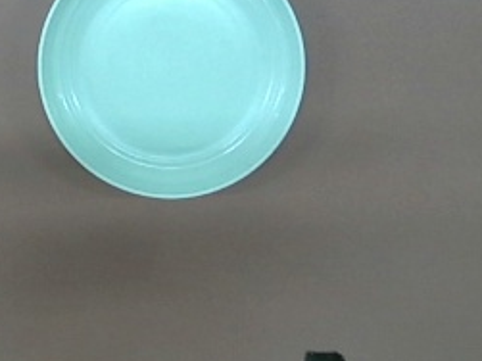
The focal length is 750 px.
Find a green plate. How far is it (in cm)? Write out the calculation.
Location: (173, 64)
Edges: (37, 67), (306, 67)
Size in the image = 306 - 37 = 269 px
True size: about 19.9 cm
Depth = focal length * true size / size in the image = 750 * 19.9 / 269 = 55.5 cm
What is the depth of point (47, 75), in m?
0.556
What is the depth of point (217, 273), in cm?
59.8
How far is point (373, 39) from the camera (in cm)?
56.9
